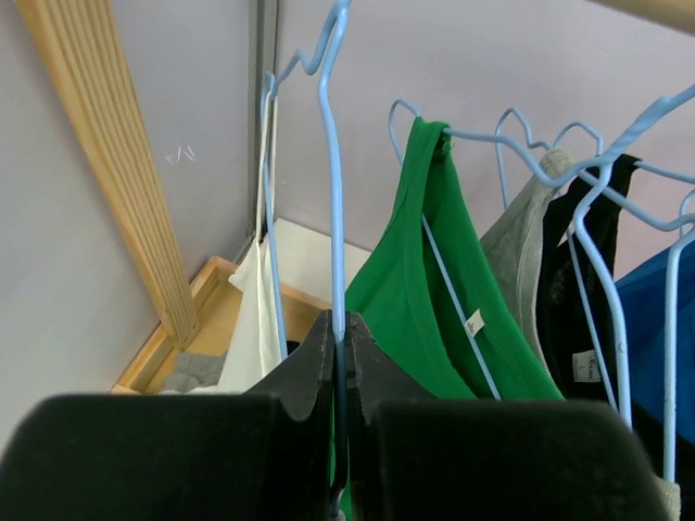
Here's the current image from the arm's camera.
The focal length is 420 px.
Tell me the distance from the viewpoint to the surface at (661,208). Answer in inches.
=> 20.9
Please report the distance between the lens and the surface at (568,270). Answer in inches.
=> 13.1
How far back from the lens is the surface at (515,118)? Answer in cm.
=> 50.4
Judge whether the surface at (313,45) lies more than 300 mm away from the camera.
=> yes
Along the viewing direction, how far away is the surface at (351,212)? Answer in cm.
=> 71.6
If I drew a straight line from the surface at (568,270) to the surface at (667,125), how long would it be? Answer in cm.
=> 26.7
